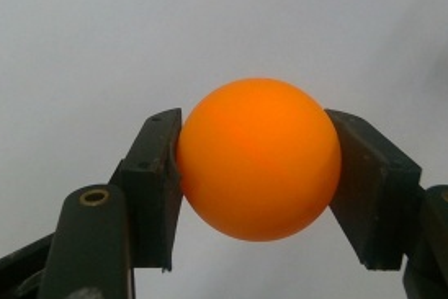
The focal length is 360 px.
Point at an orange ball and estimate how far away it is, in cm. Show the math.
Pixel: (257, 142)
Opposite edges: (182, 173), (338, 144)
Apparent size = sqrt((338 - 182)^2 + (173 - 144)^2) = 159 px
Real size ≈ 3.9 cm
Depth = focal length * real size / apparent size = 360 * 3.9 / 159 = 8.8 cm
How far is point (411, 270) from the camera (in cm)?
7.5
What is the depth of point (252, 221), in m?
0.083
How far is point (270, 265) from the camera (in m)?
0.220
